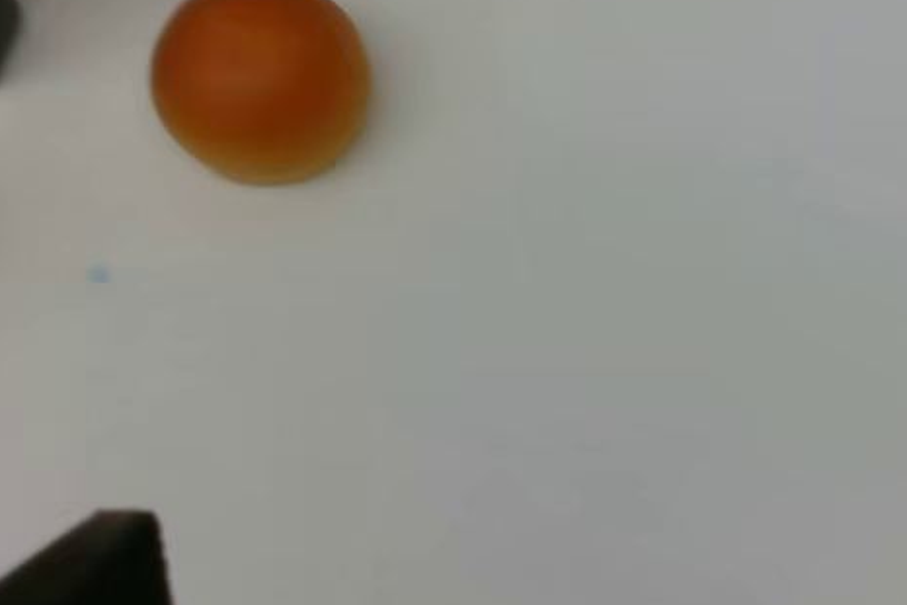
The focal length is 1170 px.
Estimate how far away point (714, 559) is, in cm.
34.2
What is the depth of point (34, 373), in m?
0.353
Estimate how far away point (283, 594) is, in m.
0.332
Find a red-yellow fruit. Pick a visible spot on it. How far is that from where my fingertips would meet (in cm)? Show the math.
Where the fingertips would meet: at (629, 562), depth ~ 12.0 cm
Red-yellow fruit: at (260, 75), depth ~ 34.6 cm
Ahead = object depth - fingertip depth = 34.6 - 12.0 = 22.6 cm
Right of the fingertips ~ -9.9 cm
Down from the fingertips ~ -8.5 cm
Straight-line distance = sqrt(ahead**2 + right**2 + down**2) = sqrt(22.6**2 + (-9.9)**2 + (-8.5)**2) = 26.1 cm
